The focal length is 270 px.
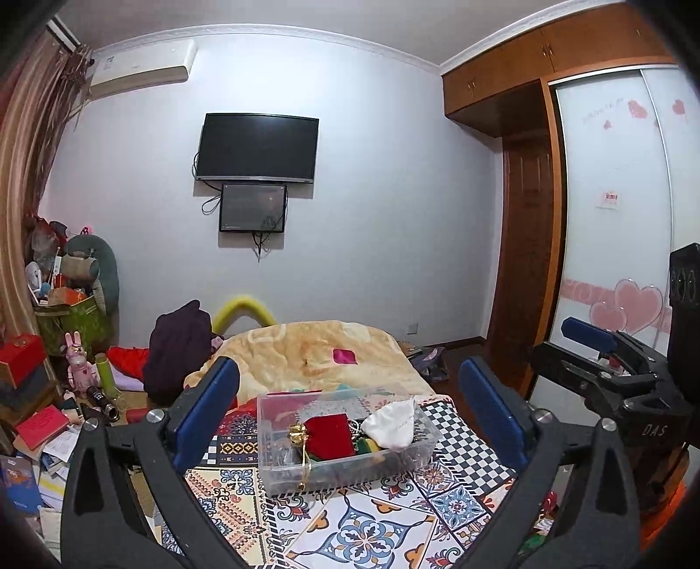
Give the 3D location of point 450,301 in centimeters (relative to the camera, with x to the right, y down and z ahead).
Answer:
(86.2, 16.0, 220.3)

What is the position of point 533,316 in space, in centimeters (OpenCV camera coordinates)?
(149.4, 27.3, 181.4)

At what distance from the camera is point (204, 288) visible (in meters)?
1.506

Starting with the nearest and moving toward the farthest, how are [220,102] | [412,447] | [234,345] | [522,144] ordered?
[412,447]
[234,345]
[220,102]
[522,144]

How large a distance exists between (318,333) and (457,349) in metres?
1.755

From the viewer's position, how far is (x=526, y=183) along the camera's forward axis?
1.843m

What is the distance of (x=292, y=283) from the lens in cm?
170.6

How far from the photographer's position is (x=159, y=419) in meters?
0.064

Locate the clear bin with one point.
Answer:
(345,437)

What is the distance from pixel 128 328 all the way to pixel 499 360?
2950mm

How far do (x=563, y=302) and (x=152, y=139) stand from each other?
2.601 meters

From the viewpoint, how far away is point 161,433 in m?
0.060

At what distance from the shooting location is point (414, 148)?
1.809m

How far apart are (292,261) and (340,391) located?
1324 millimetres

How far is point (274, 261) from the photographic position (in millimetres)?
1636

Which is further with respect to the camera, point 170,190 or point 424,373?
point 424,373

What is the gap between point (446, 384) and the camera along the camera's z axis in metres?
1.730

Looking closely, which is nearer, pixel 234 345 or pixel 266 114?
pixel 234 345
